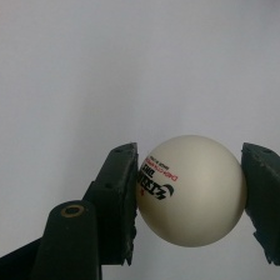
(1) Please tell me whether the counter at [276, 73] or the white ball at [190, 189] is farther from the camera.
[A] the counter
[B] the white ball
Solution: A
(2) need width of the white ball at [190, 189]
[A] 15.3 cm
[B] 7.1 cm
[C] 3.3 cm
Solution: C
